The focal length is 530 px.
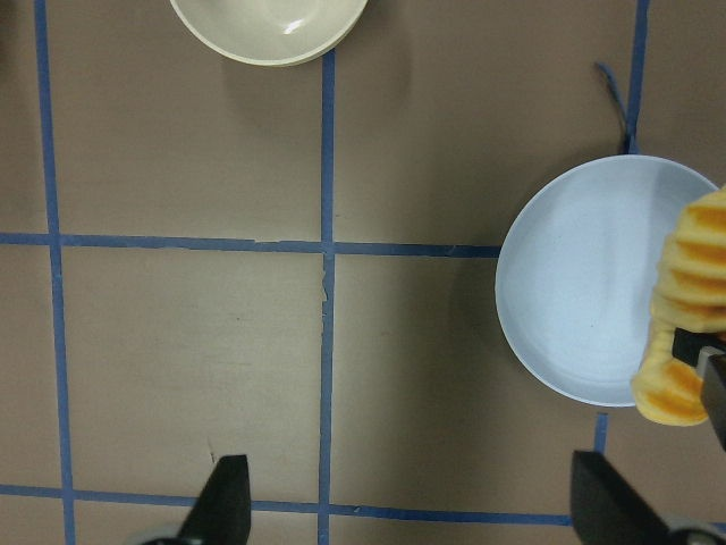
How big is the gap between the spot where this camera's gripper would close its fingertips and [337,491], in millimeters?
346

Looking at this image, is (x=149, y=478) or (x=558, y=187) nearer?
(x=558, y=187)

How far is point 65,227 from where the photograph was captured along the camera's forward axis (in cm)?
45.3

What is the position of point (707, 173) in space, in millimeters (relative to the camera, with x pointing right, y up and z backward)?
(275, 82, -423)

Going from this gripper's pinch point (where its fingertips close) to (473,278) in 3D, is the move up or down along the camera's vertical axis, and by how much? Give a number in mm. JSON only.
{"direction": "up", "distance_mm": 54}

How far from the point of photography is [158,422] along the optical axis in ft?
1.556

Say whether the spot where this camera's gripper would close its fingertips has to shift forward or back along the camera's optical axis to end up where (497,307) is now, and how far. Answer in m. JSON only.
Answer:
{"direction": "forward", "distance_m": 0.255}

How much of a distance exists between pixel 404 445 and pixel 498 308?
152 millimetres

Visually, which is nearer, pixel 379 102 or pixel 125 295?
pixel 379 102

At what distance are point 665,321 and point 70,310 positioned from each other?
468 millimetres

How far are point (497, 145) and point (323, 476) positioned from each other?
1.062 feet

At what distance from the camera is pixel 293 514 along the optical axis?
481 millimetres

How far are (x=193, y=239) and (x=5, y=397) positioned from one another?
0.233 m

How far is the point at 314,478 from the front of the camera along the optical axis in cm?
47.5

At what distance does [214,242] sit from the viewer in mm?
449

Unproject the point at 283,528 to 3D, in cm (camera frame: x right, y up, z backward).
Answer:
(-7.6, -23.3, -48.3)

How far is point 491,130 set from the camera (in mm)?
425

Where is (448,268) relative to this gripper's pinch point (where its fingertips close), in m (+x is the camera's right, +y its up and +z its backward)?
(0.057, 0.063, -0.283)

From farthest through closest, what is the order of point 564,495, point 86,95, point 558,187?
point 564,495 → point 86,95 → point 558,187

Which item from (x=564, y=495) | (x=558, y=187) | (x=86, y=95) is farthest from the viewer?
(x=564, y=495)

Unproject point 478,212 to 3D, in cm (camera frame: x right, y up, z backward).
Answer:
(9.3, 5.1, -43.5)

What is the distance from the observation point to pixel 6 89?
0.439 metres

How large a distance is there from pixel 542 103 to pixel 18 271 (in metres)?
0.468

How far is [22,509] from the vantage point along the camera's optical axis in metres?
0.493

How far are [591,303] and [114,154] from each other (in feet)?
1.377

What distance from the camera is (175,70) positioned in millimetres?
430

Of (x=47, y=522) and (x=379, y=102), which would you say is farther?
(x=47, y=522)
